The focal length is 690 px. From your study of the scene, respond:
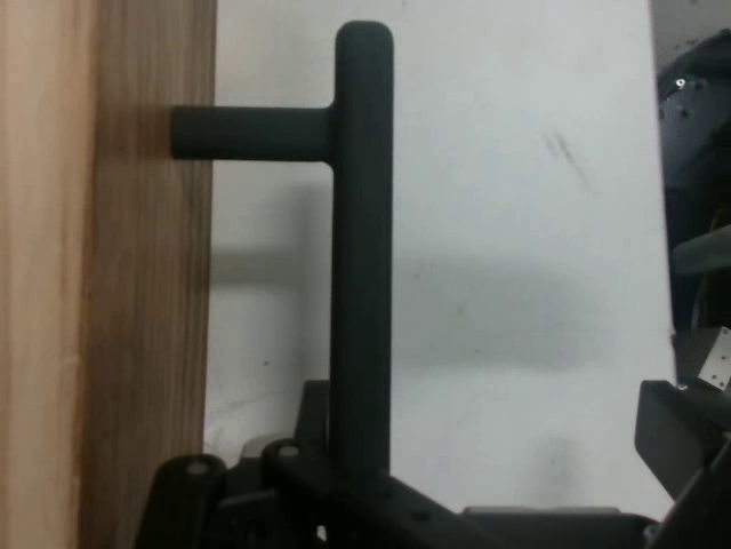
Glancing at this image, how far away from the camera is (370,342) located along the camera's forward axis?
139 millimetres

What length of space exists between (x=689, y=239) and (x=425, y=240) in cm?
52.3

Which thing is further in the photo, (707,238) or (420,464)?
(707,238)

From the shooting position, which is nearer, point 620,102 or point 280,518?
point 280,518

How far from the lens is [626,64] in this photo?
253 mm

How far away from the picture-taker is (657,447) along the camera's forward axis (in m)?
0.16

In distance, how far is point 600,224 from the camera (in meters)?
0.25

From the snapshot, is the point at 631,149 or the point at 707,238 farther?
the point at 707,238

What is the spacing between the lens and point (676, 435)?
0.15 m

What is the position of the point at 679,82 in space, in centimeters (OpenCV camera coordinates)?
(31.0, -18.9, 69.2)

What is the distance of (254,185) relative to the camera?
9.75 inches

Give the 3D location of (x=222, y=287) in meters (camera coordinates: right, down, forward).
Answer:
(-0.051, 0.005, 0.244)

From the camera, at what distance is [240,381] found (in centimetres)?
24.1

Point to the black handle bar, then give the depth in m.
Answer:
(362,251), 0.141 m

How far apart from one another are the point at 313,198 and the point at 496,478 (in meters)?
0.12

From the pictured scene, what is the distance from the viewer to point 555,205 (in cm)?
24.8

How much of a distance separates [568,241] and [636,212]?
0.087 ft

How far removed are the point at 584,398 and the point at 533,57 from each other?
12.3 centimetres
